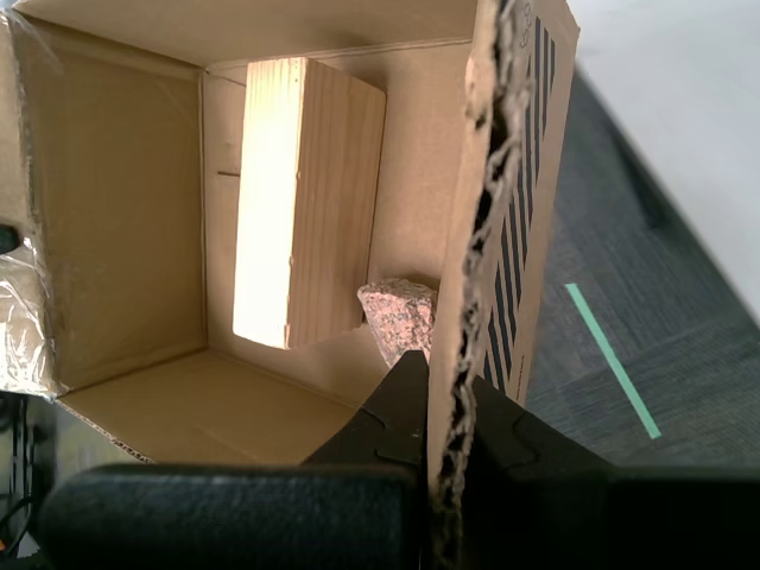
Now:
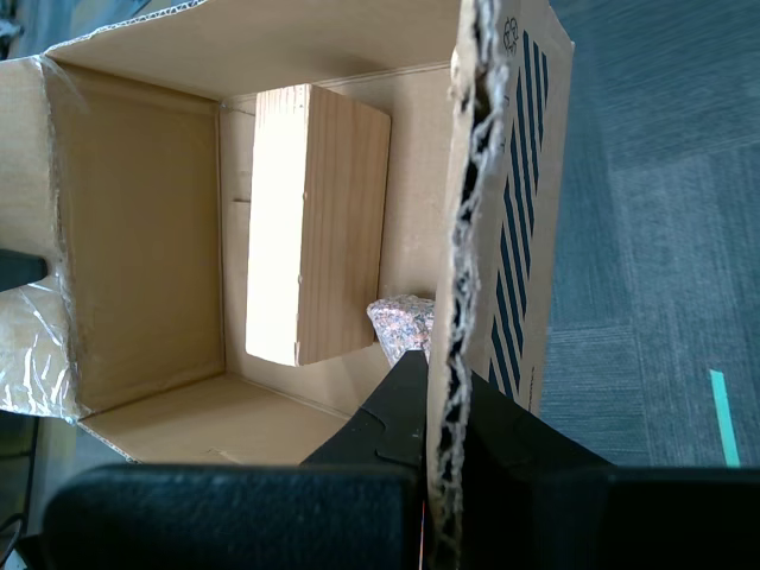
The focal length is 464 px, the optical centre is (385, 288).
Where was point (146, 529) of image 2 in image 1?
on the gripper
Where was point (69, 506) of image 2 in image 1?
on the gripper
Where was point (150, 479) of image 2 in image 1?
on the gripper
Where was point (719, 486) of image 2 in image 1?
on the gripper
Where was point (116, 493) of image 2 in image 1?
on the gripper
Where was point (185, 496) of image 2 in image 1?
on the gripper
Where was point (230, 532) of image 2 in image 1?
on the gripper
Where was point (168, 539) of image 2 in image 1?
on the gripper
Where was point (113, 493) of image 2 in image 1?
on the gripper
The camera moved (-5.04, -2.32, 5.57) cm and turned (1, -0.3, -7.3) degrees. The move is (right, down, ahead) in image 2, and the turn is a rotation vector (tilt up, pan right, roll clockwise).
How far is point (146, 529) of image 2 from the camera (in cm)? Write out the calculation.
Match in image 1: it moves with the camera, so can't triangulate
Depth by eye ≈ 3.6 cm
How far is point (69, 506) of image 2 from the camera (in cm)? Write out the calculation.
Match in image 1: it moves with the camera, so can't triangulate
Depth by eye ≈ 3.6 cm
